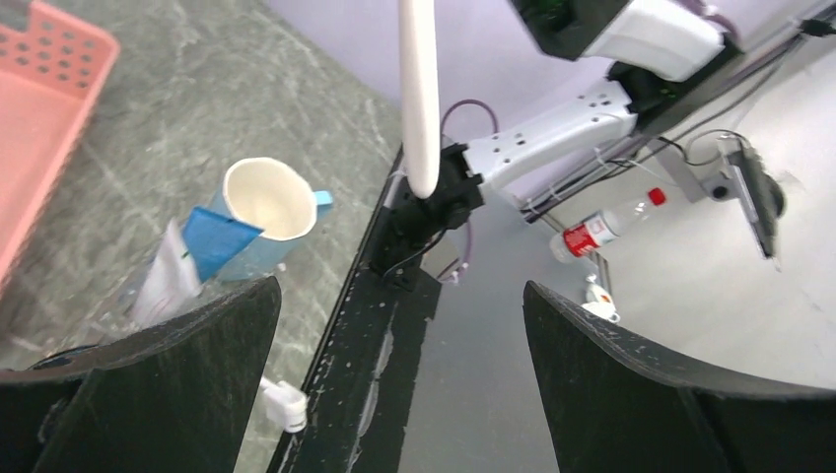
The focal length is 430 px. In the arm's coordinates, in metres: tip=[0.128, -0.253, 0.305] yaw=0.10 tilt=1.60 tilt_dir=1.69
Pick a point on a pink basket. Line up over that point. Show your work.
Pink basket: pixel (56, 56)
Where the gripper would land: (191, 458)
Offset right in the picture ≈ -0.229 m
Offset up in the picture ≈ 0.286 m
Picture right, in the arm's axes = (cos(yaw), sin(yaw)) = (cos(0.10), sin(0.10)) = (0.995, 0.100)
Picture up, in the arm's axes = (-sin(yaw), cos(yaw)) = (-0.100, 0.995)
Move = offset right × picture right + offset up × picture up = -0.229 × (0.995, 0.100) + 0.286 × (-0.100, 0.995) = (-0.256, 0.262) m
Goal = tip + move = (0.128, -0.253) + (-0.256, 0.262) = (-0.128, 0.009) m
Length of the move = √((-0.256)² + 0.262²) = 0.366 m
Lined up to begin with (within 0.02 m)? 0.366 ≥ 0.02, so no
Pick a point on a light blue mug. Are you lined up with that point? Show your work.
Light blue mug: pixel (265, 196)
Where the gripper would land: (191, 458)
Offset right in the picture ≈ -0.023 m, ignoring height (the point only appears right of the landing spot because of the viewpoint)
Offset up in the picture ≈ 0.213 m
Picture right, in the arm's axes = (cos(yaw), sin(yaw)) = (cos(0.10), sin(0.10)) = (0.995, 0.100)
Picture up, in the arm's axes = (-sin(yaw), cos(yaw)) = (-0.100, 0.995)
Move = offset right × picture right + offset up × picture up = -0.023 × (0.995, 0.100) + 0.213 × (-0.100, 0.995) = (-0.044, 0.210) m
Goal = tip + move = (0.128, -0.253) + (-0.044, 0.210) = (0.084, -0.043) m
Length of the move = √((-0.044)² + 0.210²) = 0.215 m
Lined up (within 0.02 m)? 0.215 ≥ 0.02, so no
